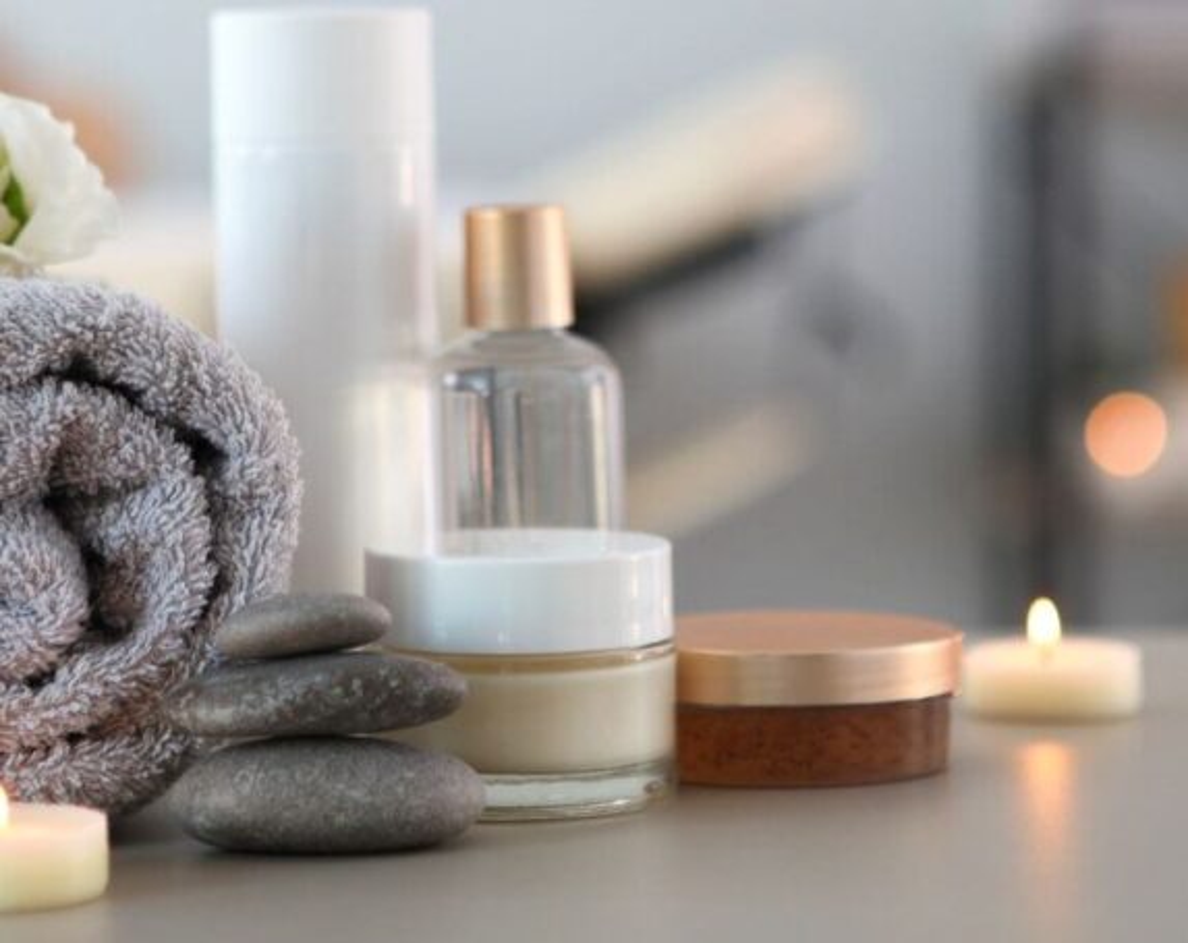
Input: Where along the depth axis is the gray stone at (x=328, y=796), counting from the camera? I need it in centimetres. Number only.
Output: 71.9
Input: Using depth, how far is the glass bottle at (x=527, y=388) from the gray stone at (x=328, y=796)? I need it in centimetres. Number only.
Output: 17.9
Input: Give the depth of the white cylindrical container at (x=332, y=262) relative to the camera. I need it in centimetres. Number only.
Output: 82.6
